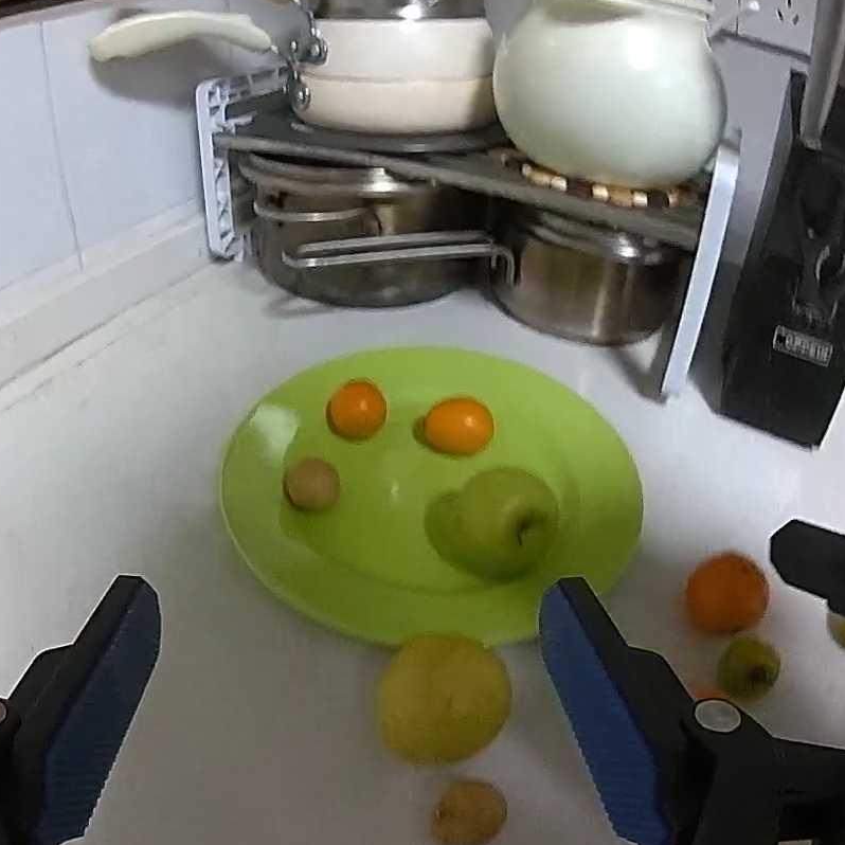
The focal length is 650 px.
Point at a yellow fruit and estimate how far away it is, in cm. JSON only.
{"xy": [442, 699], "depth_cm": 21.1}
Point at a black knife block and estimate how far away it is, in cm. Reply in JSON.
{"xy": [830, 240], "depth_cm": 29.0}
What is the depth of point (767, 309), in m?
0.351
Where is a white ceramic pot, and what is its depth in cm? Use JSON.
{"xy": [607, 77], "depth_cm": 31.2}
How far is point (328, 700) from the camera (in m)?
0.255
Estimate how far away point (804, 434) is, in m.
0.366
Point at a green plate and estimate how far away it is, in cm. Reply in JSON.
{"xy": [359, 565], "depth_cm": 30.3}
